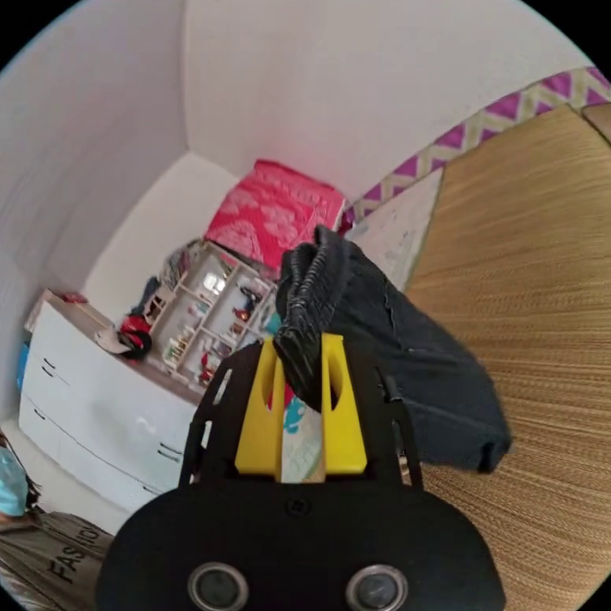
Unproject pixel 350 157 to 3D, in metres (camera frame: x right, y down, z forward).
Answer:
(0.327, -1.103, 1.443)

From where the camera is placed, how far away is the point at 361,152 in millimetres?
1361

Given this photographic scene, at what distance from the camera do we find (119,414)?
1.173m

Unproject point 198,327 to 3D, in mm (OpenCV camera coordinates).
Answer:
(-956, 179, 1832)

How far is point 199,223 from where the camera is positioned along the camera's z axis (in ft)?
6.744

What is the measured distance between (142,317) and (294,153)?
1.896 metres

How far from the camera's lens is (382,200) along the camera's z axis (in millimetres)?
1636

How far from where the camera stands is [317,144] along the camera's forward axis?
4.813 feet

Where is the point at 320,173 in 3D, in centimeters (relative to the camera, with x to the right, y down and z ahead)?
(12.6, -112.4, 171.8)

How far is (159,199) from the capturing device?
1977 mm

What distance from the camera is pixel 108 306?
5.463 ft

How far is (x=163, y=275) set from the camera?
1763 millimetres

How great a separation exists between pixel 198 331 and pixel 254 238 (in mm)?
935

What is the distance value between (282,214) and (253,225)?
25.2 centimetres

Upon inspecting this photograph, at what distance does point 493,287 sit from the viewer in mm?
530

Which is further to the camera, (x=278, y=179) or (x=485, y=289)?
(x=278, y=179)

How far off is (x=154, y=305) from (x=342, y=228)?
180.6 cm

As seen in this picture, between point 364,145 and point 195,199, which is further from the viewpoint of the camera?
point 195,199

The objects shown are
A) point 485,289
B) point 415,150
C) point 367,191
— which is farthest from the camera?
point 367,191

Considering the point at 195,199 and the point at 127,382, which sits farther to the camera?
the point at 195,199

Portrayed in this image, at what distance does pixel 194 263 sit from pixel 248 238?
569 millimetres

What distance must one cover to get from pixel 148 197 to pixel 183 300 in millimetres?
1294

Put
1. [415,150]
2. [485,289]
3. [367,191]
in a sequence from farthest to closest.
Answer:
[367,191]
[415,150]
[485,289]
